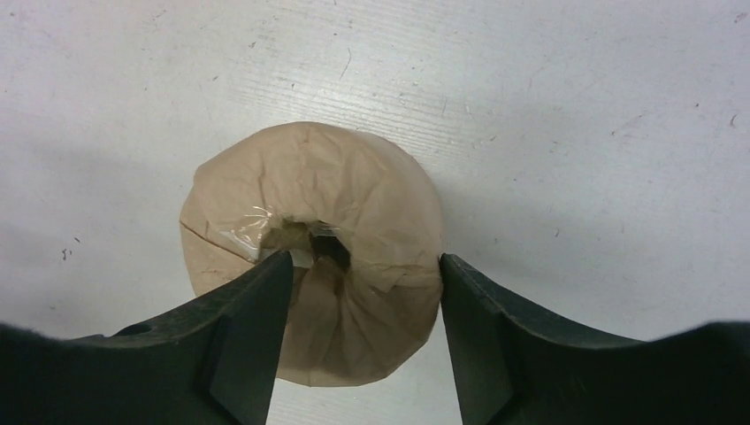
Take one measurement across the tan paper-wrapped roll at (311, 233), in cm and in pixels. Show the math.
Real size ≈ 10.0 cm
Edges: (311, 123), (311, 385)
Size in pixels = 385 - 123 = 262 px
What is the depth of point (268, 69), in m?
0.252
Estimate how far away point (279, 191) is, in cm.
13.7
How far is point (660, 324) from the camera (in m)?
0.237
